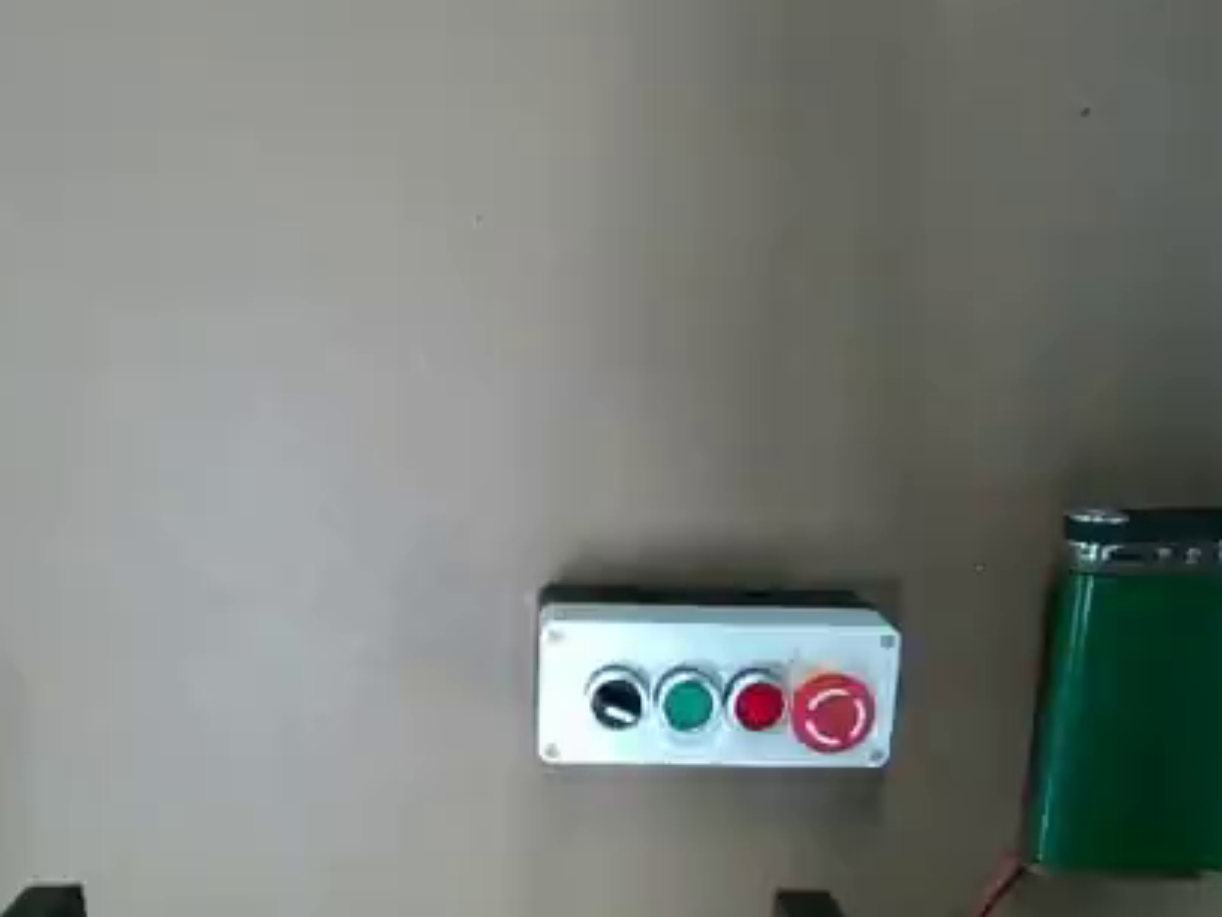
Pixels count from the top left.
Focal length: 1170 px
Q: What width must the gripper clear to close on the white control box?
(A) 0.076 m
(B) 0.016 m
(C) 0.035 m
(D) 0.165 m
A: A
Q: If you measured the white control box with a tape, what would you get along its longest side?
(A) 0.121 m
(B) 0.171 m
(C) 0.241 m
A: B
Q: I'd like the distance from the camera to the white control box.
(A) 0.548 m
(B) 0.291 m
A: A
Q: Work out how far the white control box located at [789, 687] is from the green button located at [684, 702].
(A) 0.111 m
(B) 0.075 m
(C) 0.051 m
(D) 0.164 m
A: C
